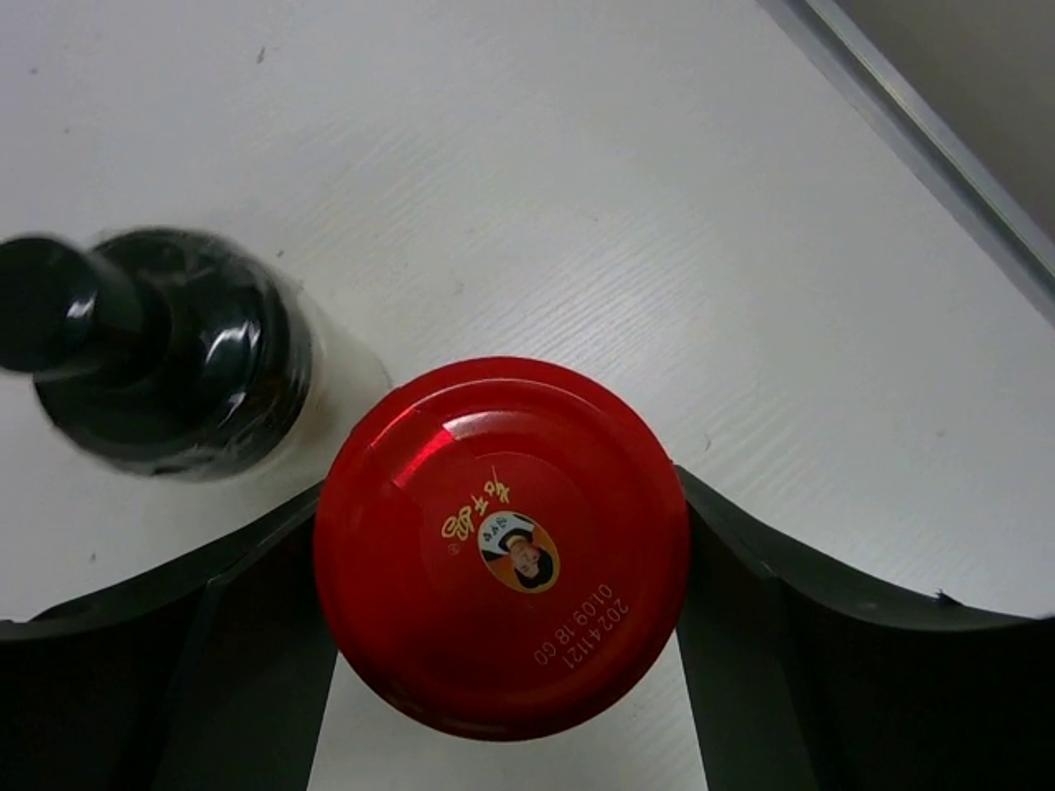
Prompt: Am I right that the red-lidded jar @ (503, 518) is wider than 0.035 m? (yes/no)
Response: yes

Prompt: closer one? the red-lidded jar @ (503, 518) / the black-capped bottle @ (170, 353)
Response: the red-lidded jar

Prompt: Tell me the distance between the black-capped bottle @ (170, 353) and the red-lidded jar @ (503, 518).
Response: 7.8 cm

